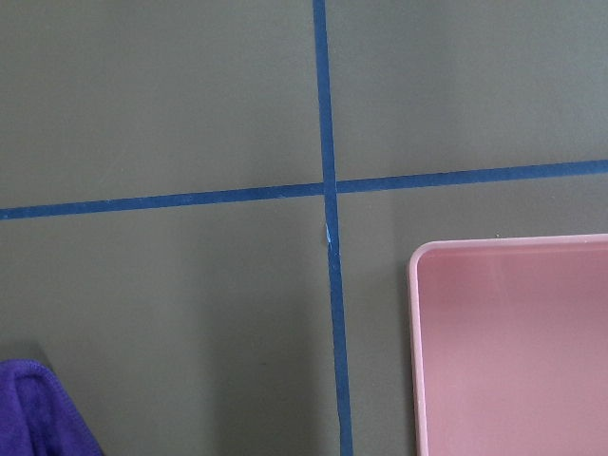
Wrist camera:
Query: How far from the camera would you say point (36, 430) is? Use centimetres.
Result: 36.5
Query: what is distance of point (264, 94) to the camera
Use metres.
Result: 0.369
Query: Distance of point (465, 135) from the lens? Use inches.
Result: 13.7
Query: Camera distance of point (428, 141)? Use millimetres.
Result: 352
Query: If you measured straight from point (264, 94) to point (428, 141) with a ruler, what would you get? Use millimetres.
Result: 141
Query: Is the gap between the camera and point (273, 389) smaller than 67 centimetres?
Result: yes
